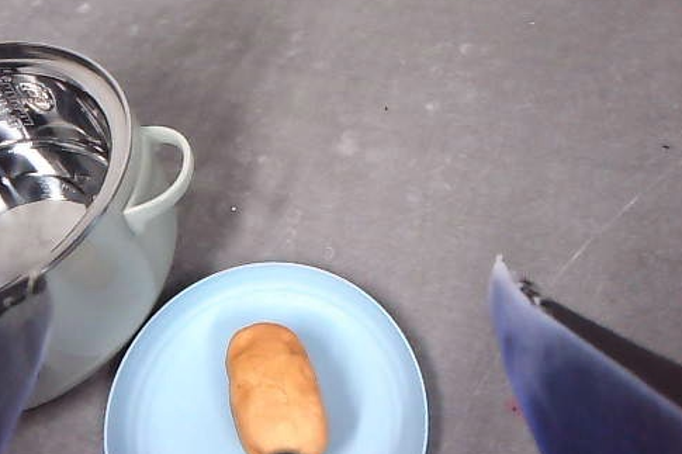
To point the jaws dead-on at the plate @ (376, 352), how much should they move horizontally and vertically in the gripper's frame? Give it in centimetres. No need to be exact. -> right 7 cm, down 20 cm
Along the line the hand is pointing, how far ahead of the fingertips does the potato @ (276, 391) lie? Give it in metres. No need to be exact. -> around 0.18 m
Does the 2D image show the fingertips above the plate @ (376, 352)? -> yes
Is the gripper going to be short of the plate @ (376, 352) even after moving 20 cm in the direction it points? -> yes
